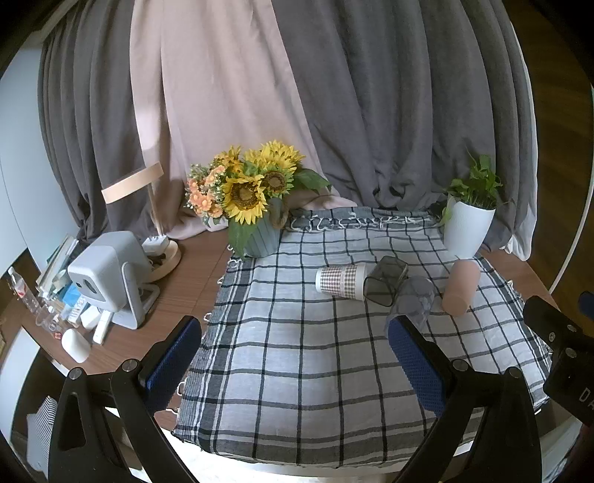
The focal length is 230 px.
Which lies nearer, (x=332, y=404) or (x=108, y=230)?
(x=332, y=404)

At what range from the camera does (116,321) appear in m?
0.41

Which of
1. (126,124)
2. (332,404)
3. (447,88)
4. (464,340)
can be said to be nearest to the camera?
(332,404)

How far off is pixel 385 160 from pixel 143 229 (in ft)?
2.81

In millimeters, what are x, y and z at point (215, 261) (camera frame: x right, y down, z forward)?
(-213, 27, 593)

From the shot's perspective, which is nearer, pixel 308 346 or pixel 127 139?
pixel 308 346

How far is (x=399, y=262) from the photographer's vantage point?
432 mm

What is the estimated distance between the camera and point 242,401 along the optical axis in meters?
0.28

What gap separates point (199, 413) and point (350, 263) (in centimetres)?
44.3

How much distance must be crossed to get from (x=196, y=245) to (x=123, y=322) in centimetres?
33.7

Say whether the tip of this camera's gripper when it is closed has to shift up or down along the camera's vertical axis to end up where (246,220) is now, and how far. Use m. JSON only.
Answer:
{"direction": "up", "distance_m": 0.096}

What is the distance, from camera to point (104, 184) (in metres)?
0.55

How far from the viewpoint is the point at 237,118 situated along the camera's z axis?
1.704ft

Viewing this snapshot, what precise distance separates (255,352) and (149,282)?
15.04 inches

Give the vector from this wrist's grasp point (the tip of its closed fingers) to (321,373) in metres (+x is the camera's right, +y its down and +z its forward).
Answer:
(0.043, 0.154, 0.186)

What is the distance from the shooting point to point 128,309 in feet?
1.35

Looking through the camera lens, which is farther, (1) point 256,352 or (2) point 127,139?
(2) point 127,139

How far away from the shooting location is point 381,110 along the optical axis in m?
0.47

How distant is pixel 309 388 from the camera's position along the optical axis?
29.9 cm

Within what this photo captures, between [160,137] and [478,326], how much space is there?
937 mm

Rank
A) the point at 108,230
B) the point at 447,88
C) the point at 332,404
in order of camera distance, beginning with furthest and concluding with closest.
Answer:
the point at 108,230 > the point at 447,88 > the point at 332,404

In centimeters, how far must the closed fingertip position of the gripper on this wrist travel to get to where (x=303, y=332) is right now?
27.8

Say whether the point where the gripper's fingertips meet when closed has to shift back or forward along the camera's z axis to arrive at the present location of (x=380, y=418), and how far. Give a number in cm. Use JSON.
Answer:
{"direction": "forward", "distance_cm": 11.1}

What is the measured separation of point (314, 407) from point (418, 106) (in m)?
0.65

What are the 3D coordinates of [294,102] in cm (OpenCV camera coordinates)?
(0.0, -41.3, 53.4)

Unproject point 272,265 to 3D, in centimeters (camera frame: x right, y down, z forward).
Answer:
(-5.2, 3.3, 55.1)

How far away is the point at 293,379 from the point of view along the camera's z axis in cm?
31.4
